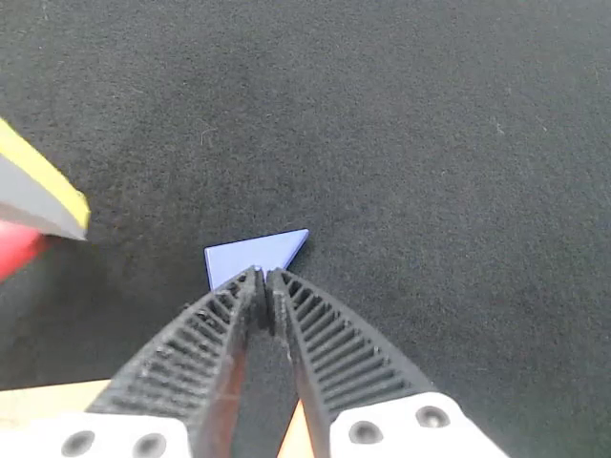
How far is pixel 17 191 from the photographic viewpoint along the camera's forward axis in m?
0.117

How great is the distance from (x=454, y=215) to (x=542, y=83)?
0.112m

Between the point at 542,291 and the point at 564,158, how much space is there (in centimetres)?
8.1

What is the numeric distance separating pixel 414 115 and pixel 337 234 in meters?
0.086

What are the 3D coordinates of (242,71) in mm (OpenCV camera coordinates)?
(-32, -86, 247)

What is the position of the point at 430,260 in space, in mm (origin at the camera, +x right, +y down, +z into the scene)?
(61, 18, 204)

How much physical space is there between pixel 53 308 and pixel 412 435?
0.165 meters

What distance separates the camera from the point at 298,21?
0.267 meters

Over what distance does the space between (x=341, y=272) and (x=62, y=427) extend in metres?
0.139

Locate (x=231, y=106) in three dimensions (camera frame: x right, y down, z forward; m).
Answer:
(-0.037, -0.063, 0.235)

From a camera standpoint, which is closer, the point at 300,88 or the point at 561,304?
the point at 561,304

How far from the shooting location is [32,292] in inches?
7.30

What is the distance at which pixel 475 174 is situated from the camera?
0.744ft

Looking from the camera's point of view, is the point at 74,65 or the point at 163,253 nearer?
the point at 163,253

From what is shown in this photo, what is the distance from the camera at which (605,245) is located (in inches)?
8.40

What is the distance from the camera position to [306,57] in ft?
0.835

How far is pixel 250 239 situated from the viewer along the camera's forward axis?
202 millimetres

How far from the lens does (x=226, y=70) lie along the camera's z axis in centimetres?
24.6

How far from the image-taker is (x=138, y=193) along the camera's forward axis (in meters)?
0.208

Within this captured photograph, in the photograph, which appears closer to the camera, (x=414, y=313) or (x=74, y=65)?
(x=414, y=313)

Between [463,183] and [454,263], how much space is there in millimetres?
46
